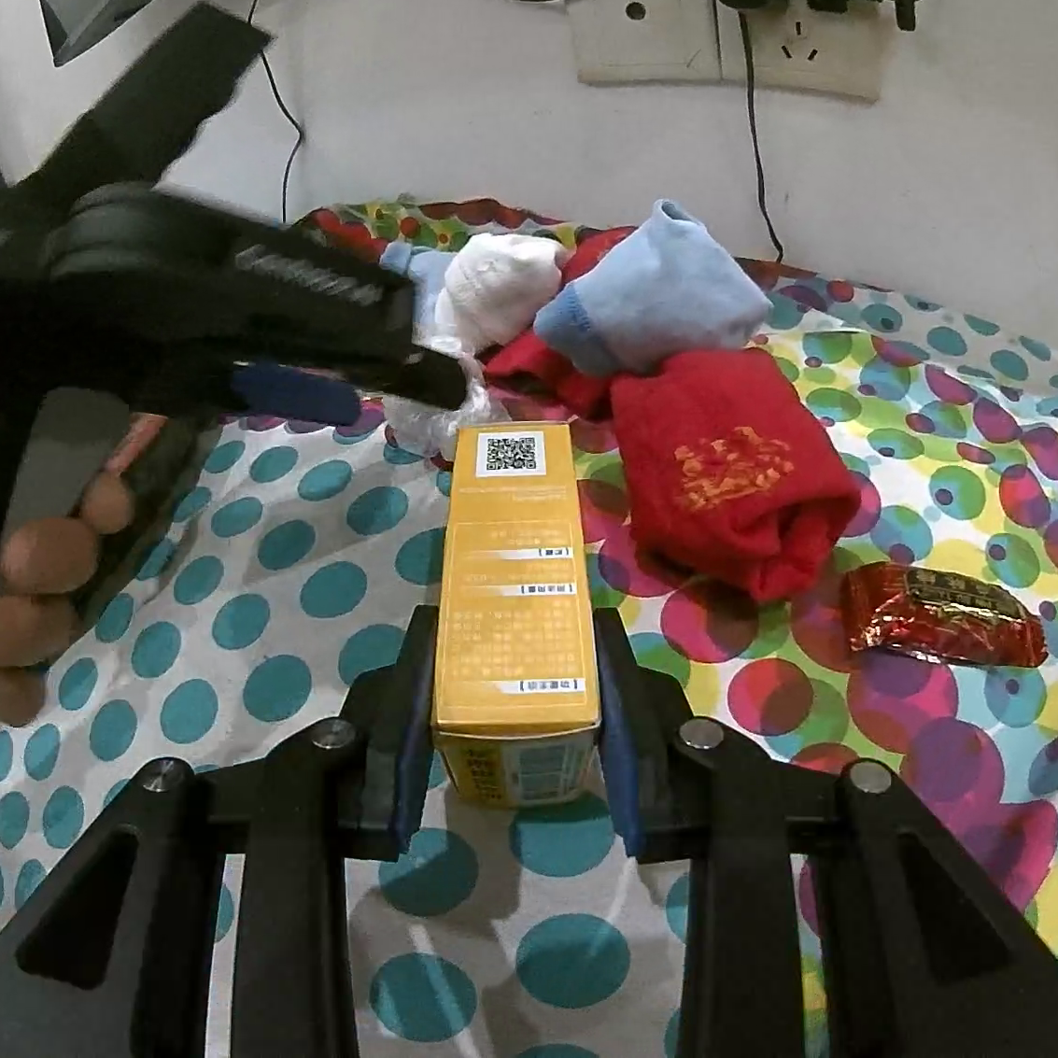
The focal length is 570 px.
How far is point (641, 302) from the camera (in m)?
0.183
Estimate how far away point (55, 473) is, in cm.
9.9
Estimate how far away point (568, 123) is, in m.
0.303
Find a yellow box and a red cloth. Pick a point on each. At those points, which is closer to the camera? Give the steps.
Yellow box: pixel (514, 651), depth ≈ 9.5 cm
Red cloth: pixel (742, 490), depth ≈ 13.6 cm
Compare the depths: 9.5 < 13.6
Closer to the camera: yellow box
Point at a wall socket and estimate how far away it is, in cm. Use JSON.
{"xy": [821, 52], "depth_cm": 19.7}
